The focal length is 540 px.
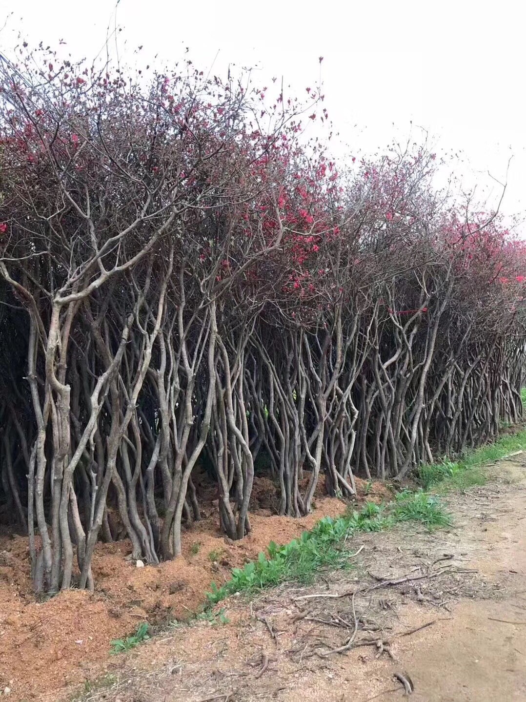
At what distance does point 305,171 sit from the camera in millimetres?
5164

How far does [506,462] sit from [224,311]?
4465 mm

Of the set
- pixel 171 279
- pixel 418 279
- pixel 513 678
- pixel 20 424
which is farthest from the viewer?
pixel 418 279

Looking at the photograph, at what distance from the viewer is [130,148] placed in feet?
12.2

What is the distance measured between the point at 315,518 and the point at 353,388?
223cm

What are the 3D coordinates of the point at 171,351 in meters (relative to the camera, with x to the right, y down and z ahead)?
(-0.75, 0.01, 4.47)

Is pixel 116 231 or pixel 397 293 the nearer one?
pixel 116 231

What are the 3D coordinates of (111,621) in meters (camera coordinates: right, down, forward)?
(-0.95, 1.69, 3.40)

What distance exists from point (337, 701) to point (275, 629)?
2.26 ft

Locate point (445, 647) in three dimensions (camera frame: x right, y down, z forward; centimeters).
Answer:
(92, 149, 273)

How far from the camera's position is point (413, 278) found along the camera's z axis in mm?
6980

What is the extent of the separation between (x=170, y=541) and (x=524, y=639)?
8.52 feet

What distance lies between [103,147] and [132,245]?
796 mm

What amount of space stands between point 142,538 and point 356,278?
10.8 ft

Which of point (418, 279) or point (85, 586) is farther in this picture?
point (418, 279)

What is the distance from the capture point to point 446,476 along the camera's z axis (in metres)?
6.83

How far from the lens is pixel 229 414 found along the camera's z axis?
4859 millimetres

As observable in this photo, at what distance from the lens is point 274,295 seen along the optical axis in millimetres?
5082

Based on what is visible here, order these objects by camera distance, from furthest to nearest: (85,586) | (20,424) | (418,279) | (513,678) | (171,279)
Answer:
(418,279), (20,424), (171,279), (85,586), (513,678)

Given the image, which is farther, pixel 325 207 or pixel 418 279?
pixel 418 279

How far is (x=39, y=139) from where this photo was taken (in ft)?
11.6

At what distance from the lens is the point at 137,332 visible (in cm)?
466

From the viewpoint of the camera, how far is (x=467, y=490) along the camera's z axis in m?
5.78
